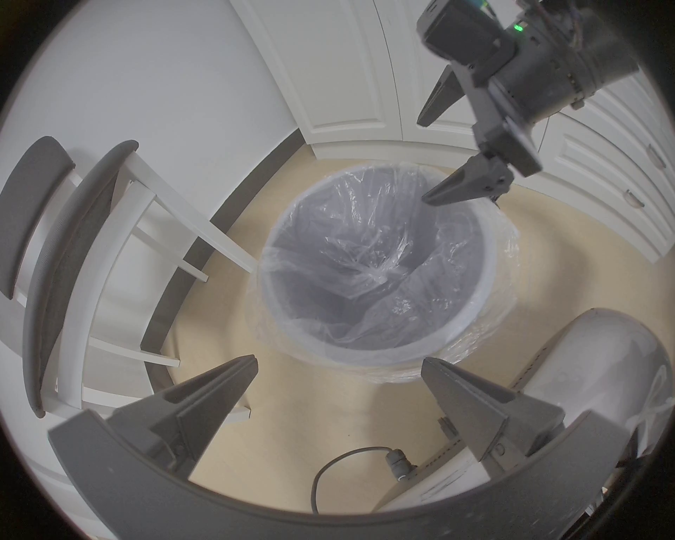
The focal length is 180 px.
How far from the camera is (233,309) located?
1.598 feet

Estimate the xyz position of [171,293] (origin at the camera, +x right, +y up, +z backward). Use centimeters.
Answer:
(-64.2, -8.7, -54.4)

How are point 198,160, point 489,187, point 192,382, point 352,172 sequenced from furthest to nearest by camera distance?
point 198,160
point 352,172
point 489,187
point 192,382

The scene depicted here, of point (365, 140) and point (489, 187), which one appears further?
point (365, 140)

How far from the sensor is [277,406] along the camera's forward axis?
32.6 centimetres

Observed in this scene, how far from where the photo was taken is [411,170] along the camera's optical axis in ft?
0.615

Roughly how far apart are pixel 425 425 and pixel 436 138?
69.5cm

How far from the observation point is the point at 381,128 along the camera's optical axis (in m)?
0.474

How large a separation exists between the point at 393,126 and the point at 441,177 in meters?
0.452

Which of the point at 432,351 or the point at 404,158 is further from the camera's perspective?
the point at 404,158

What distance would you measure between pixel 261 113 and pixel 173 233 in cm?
63.6

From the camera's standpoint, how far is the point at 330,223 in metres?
0.245

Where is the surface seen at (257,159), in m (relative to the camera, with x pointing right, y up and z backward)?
(-0.367, 0.510, -0.705)

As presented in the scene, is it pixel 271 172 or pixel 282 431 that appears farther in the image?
pixel 271 172

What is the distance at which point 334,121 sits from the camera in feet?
1.698

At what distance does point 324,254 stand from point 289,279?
7.3 cm

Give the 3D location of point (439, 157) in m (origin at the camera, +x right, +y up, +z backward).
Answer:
(0.326, 0.365, -0.474)

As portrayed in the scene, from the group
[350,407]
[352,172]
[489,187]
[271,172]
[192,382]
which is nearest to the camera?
[192,382]

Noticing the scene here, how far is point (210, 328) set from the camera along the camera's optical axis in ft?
1.580

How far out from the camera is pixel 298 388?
33.5 cm

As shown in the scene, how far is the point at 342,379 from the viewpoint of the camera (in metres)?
0.322

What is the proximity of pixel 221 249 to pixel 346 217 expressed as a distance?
0.784ft

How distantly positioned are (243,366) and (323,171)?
74.8cm
